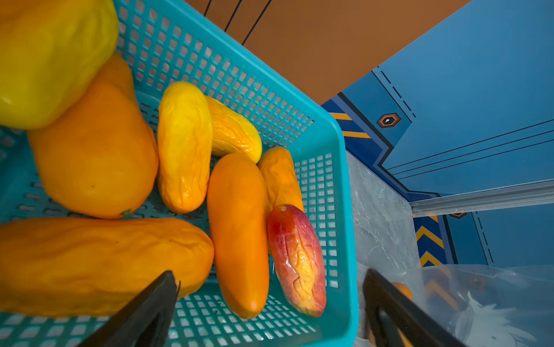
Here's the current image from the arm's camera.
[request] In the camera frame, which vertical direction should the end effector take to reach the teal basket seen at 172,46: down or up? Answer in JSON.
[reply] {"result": "up"}
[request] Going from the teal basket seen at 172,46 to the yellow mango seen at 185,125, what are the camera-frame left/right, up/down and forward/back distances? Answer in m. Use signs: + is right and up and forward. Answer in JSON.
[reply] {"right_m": 0.027, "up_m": -0.083, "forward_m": -0.030}
